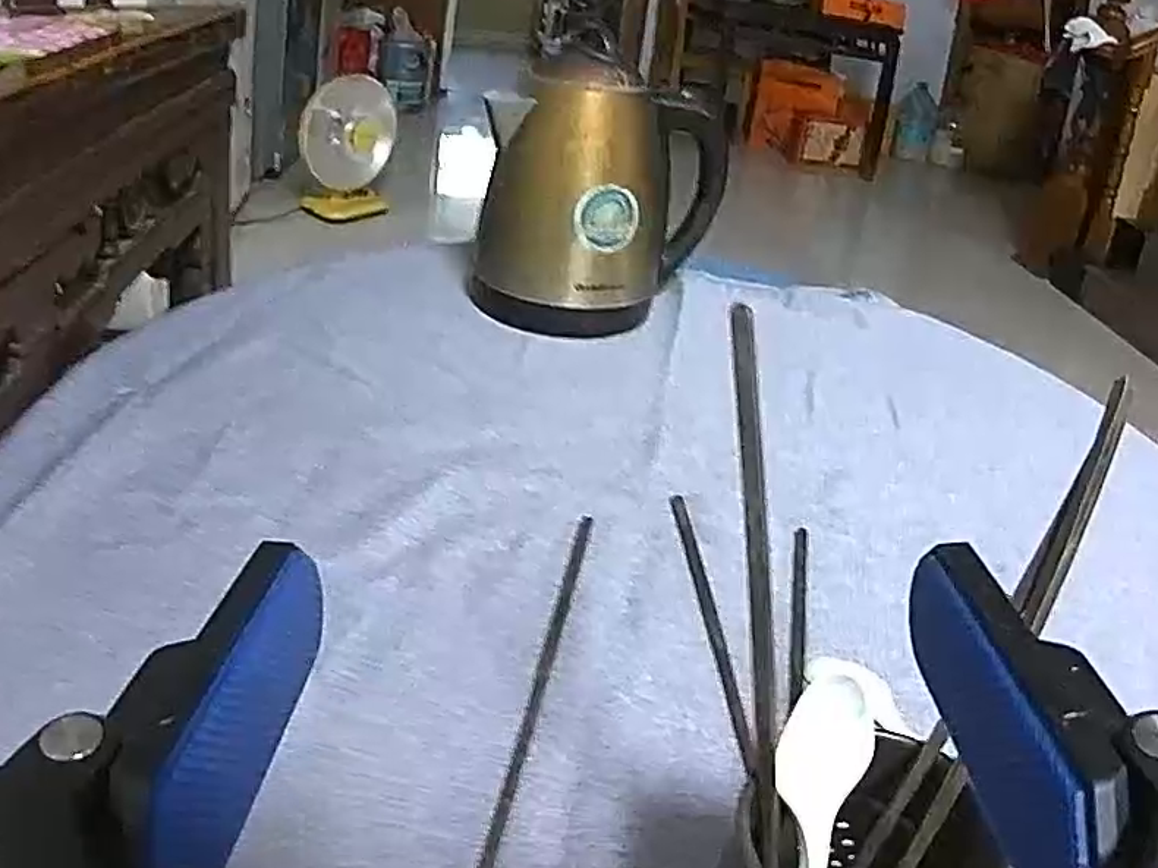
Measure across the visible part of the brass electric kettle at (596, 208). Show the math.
True size ≈ 20.8 cm
Endpoints: (548, 334), (645, 85)
Size in the image = sqrt((645 - 548)^2 + (334 - 85)^2) = 267 px
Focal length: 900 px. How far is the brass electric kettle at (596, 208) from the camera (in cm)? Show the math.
Depth = focal length * true size / size in the image = 900 * 20.8 / 267 = 70.1 cm
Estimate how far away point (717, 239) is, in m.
2.948
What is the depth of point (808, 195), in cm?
365.7
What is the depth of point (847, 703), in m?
0.230
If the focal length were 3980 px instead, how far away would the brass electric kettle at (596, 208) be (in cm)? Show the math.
Depth = focal length * true size / size in the image = 3980 * 20.8 / 267 = 310.1 cm
